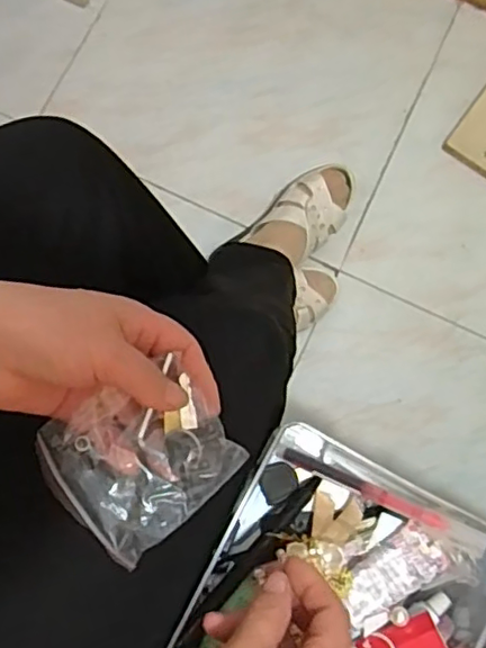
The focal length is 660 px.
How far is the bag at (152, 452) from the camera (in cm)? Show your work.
Opposite edges: (58, 500), (199, 395)
Real span ≈ 9.4 cm
Apparent span = √((199 − 58)² + (500 − 395)²) = 176 px
Depth = focal length × real span ÷ apparent span = 660 × 9.4 ÷ 176 = 35.2 cm
